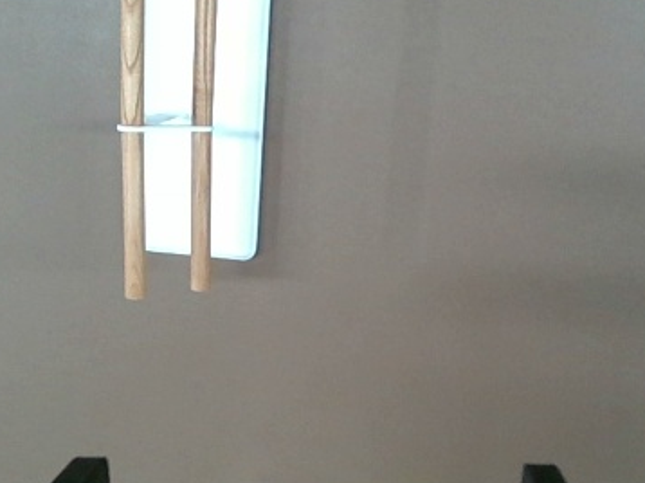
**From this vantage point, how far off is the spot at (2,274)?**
approx. 63.9 cm

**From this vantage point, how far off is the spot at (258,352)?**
approx. 63.3 cm

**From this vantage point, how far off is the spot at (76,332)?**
approx. 64.6 cm

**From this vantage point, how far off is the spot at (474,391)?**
approx. 62.2 cm

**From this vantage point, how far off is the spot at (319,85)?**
approx. 57.3 cm

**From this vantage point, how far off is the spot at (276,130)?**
approx. 58.5 cm

